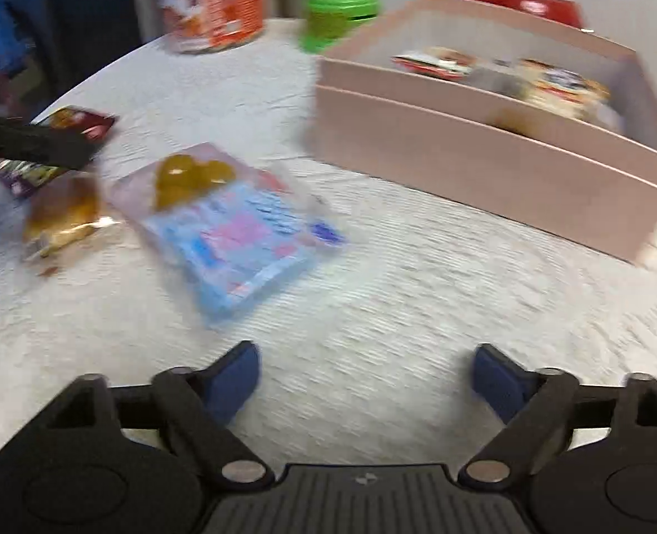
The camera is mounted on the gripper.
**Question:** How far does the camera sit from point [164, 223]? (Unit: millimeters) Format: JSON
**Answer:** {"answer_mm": 196}

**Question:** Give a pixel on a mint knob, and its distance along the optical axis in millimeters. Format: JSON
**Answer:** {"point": null, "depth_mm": null}

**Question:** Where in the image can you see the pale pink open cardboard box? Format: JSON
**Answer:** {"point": [494, 155]}

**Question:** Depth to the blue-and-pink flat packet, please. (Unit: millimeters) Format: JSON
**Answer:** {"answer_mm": 188}

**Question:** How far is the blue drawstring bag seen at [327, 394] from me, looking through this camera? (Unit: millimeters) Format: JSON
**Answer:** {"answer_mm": null}

